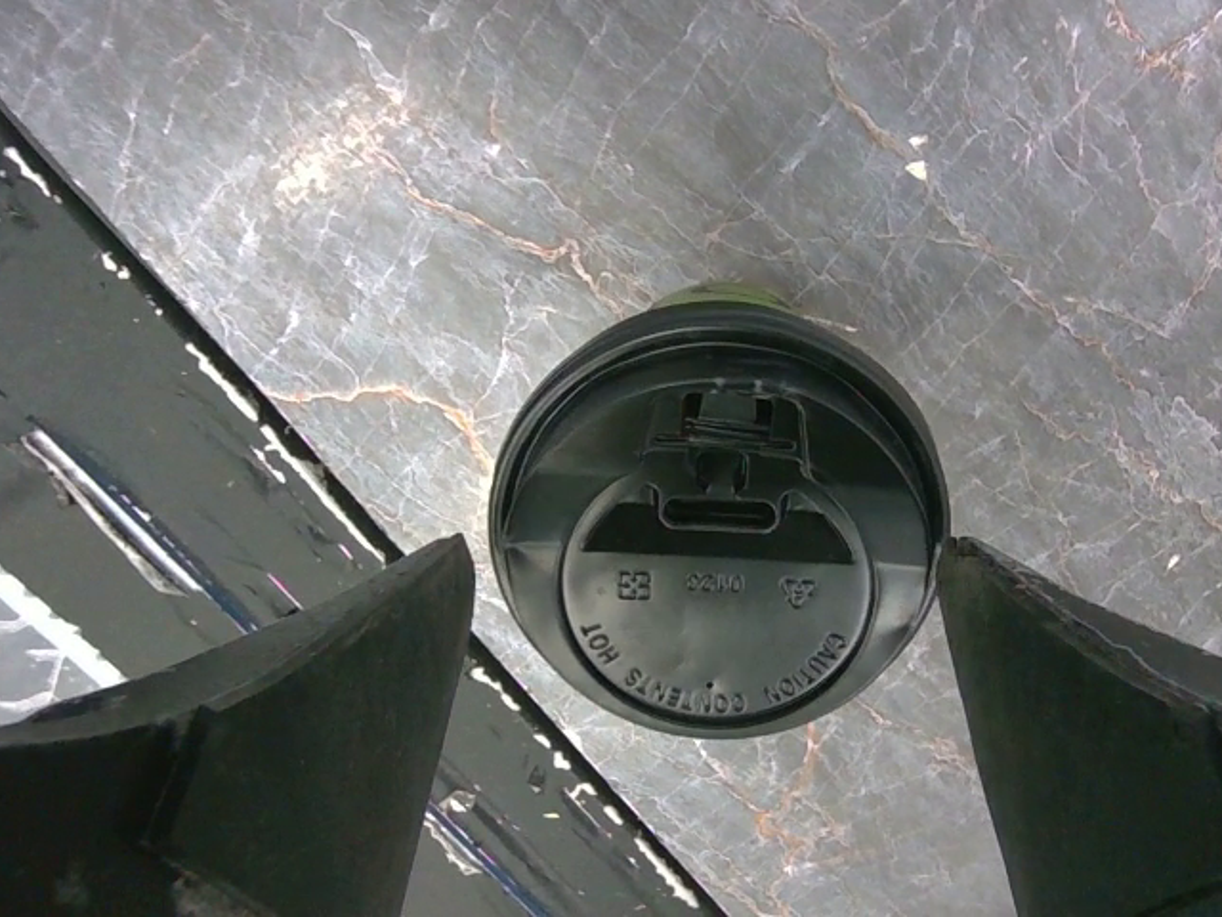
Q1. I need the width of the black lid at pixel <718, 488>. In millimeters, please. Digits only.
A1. 84

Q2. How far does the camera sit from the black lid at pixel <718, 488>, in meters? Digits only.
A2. 0.147

